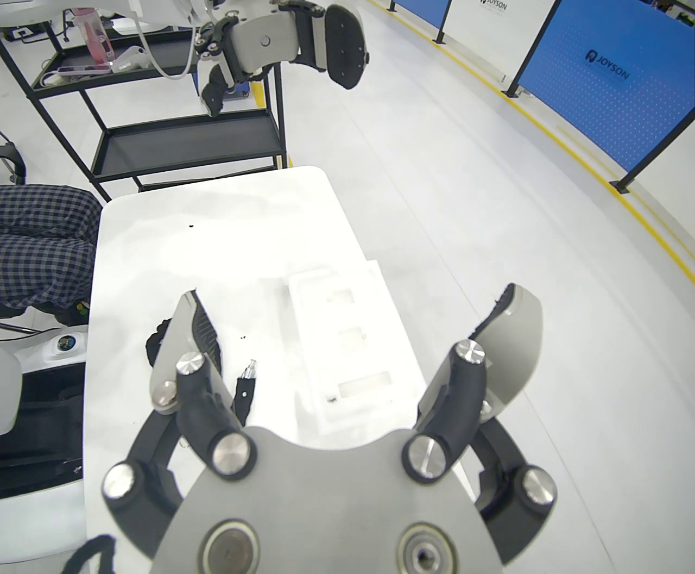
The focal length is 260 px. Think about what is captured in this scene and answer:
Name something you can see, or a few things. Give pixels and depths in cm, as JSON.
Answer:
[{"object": "black shelf rack", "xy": [184, 144], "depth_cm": 108.6}]

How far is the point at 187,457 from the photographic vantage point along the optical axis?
404mm

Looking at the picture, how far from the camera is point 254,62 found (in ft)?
0.738

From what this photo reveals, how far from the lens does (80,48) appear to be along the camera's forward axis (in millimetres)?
832

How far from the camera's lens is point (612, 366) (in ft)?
3.792

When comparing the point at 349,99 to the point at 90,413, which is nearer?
the point at 90,413

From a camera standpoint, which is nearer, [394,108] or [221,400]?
[221,400]

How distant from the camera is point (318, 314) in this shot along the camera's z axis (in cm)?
51.5

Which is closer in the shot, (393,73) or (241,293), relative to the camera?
(241,293)

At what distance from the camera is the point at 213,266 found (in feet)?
1.904

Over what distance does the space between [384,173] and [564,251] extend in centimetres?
119.4

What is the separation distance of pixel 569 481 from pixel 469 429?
4.675ft

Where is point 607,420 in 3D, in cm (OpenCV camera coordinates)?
(118.5, 64.8, 102.6)

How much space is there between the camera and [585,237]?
1.565 meters

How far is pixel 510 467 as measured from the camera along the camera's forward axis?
0.227 ft

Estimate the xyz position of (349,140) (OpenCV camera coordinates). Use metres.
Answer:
(0.068, -0.926, 1.785)

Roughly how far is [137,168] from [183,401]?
1.264 m

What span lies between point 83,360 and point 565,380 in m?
1.800
